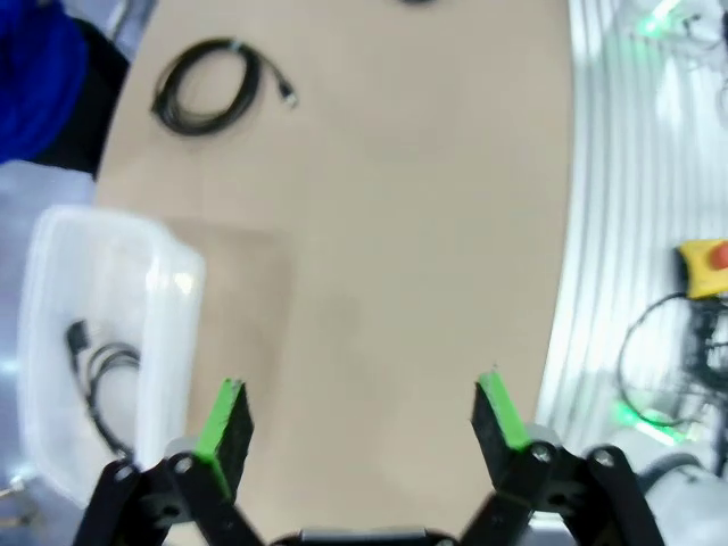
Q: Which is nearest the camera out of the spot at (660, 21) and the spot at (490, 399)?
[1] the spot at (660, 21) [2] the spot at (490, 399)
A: 2
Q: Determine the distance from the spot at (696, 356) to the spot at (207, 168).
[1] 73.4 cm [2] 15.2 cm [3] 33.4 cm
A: 1
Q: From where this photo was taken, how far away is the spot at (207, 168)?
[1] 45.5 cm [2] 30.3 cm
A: 1
